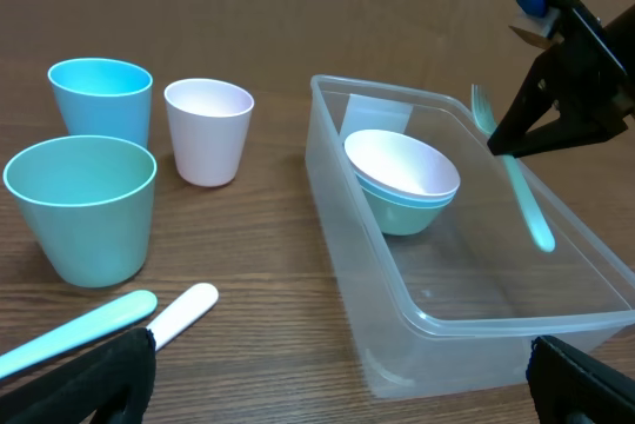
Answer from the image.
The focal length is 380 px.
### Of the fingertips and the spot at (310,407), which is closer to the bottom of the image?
the spot at (310,407)

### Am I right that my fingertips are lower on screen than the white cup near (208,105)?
yes

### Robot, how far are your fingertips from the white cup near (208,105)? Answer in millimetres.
336

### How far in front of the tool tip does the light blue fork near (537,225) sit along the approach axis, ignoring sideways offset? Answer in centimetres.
19.6

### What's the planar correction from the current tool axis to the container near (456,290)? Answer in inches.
right: 4.1; down: 5.7

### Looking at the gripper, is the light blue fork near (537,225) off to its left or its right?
right

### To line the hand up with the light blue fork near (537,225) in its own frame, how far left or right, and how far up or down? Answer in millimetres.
right: 153; down: 69

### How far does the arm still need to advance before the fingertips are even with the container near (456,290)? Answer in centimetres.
21.4

